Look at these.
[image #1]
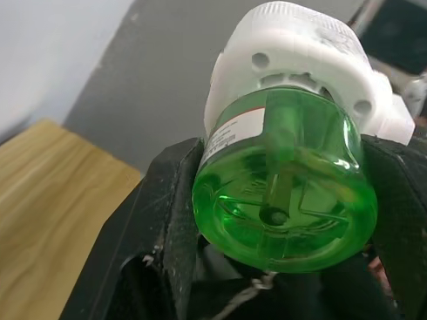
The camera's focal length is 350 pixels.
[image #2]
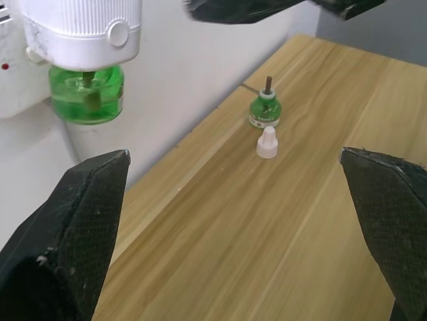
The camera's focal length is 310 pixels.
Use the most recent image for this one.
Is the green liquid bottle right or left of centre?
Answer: Left
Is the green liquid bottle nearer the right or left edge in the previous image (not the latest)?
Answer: Right
